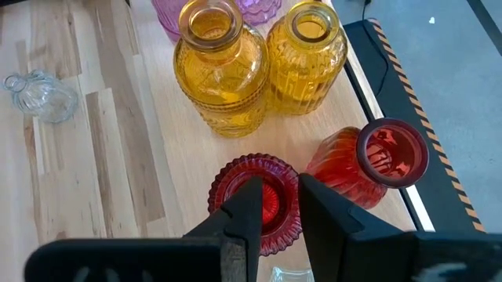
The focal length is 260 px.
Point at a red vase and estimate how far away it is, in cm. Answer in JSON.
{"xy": [370, 160], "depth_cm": 13.4}
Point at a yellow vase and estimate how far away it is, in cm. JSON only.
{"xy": [220, 52], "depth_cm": 13.4}
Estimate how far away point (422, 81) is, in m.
1.310
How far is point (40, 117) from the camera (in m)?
0.395
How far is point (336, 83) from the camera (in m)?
0.257
